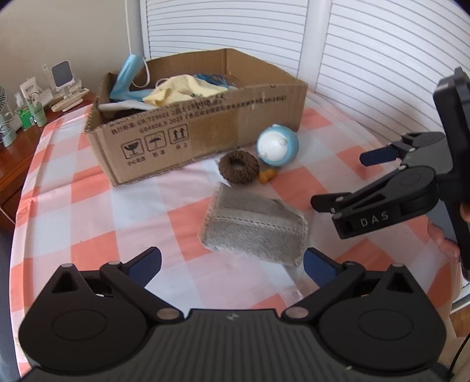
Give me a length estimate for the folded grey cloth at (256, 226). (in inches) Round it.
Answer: 3 inches.
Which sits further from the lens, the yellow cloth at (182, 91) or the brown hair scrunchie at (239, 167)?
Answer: The yellow cloth.
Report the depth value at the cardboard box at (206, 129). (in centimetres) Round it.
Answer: 22 centimetres.
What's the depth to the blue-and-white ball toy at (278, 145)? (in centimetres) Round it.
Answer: 21 centimetres.
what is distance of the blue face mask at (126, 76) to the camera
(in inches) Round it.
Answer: 12 inches.
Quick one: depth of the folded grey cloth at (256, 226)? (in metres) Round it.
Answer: 0.17 metres.
